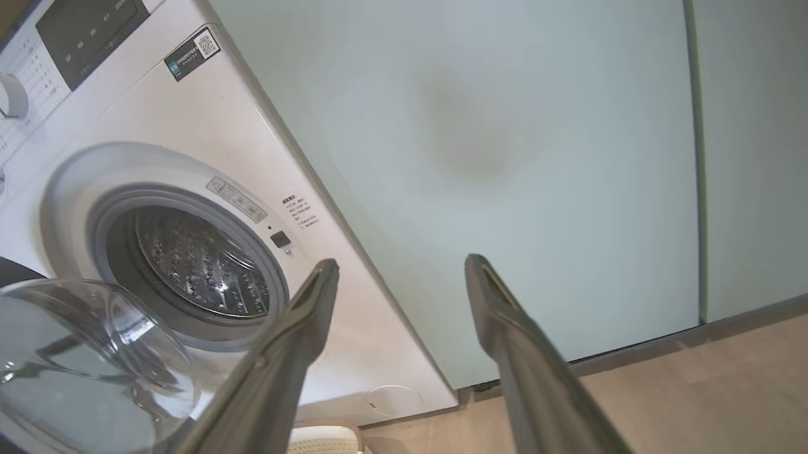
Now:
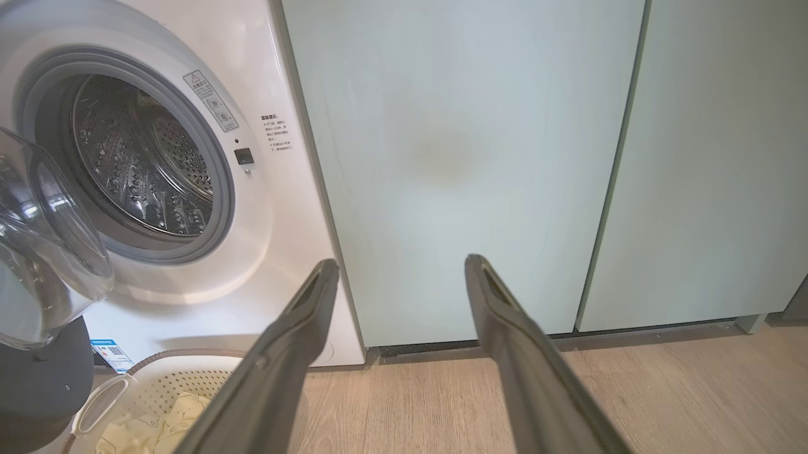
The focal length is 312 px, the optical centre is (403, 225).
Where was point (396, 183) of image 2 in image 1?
[433, 222]
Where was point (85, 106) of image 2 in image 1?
[145, 231]
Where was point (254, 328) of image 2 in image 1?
[342, 391]
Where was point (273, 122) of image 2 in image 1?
[293, 202]
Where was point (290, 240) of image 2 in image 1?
[347, 305]
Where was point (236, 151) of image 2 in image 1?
[272, 237]
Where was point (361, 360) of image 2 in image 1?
[454, 402]
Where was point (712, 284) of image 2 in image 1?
out of view
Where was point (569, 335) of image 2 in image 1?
[696, 328]
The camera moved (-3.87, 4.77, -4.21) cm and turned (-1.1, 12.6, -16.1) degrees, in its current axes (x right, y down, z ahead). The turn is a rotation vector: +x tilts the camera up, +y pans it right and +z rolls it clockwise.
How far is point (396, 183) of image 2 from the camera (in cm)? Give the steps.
Same point in image 1: (433, 222)
Lens distortion: small
Without the rotation = (433, 222) rotated by (1.1, -12.6, 16.1) degrees = (365, 215)
Shift in y = 215 - 183 = 32 px
Pixels from centre = 215 - 225 = -10 px
Depth = (focal length * move down - pixels from centre * move ahead) / shift = (312 * 4.77 - (-10) * (-4.21)) / 32 = (1488.24 - 42.1) / 32 = 1446.14 / 32 = 45.2 cm
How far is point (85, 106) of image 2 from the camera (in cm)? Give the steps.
Same point in image 1: (145, 231)
Lens distortion: too large to triangulate
Depth by eye: about 46.1 cm
